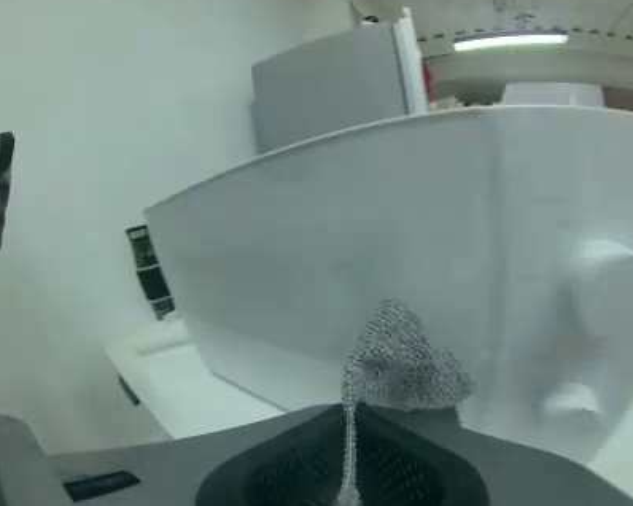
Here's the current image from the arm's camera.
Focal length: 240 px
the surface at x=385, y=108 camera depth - 71.4 centimeters.
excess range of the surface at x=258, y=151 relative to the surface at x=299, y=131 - 21.3 centimeters.
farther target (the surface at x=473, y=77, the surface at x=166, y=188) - The surface at x=473, y=77.
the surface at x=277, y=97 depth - 84.8 centimeters.
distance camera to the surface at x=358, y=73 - 71.4 centimeters.
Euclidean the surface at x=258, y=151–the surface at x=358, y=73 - 54.7 centimeters.
